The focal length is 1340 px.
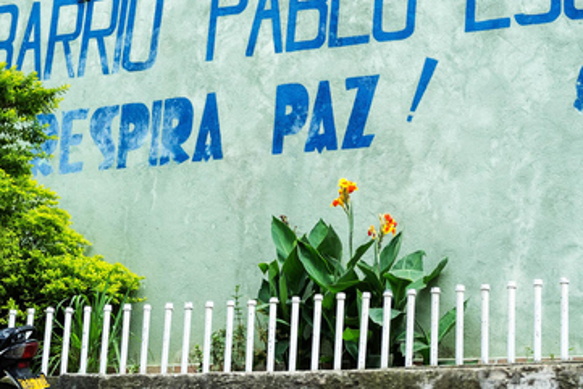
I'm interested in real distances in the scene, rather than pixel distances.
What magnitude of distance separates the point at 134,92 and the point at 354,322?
2.80 meters

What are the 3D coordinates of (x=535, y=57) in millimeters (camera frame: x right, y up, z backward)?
(1479, 837, -8293)

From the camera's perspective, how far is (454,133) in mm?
8468

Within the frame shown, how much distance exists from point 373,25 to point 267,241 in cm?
159

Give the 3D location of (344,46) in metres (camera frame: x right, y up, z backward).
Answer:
(0.35, 0.99, -8.95)

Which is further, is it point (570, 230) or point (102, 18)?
point (102, 18)

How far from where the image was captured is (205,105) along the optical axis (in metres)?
9.38

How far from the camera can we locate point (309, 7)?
915 cm

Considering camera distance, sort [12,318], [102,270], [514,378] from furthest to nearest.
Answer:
[102,270]
[12,318]
[514,378]

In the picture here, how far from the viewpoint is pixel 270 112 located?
9.10m

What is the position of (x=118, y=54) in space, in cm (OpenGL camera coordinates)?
(-128, 104, -989)

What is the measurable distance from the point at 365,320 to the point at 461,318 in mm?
535

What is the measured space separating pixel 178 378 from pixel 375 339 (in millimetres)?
1943

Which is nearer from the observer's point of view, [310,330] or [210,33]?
[310,330]

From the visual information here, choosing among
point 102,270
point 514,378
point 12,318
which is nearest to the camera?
point 514,378

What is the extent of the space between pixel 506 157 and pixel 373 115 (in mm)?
948

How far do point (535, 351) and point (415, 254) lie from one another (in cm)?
191

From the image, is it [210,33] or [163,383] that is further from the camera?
[210,33]

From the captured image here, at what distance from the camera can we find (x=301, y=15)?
30.1 feet

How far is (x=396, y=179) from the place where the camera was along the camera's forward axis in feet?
28.2

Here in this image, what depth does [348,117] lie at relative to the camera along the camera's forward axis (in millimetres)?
8823

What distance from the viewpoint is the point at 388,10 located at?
8.87m

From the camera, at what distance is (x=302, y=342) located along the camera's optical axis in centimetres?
776
